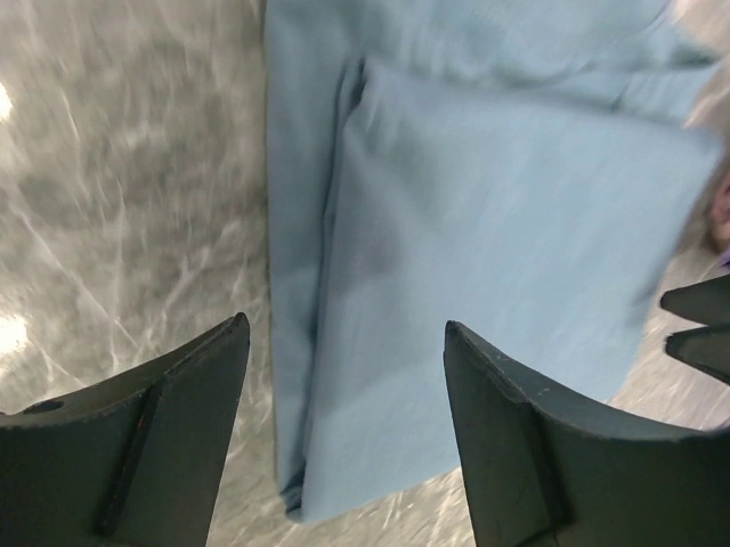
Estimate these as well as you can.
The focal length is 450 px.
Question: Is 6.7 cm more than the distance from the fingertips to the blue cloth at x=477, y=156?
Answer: No

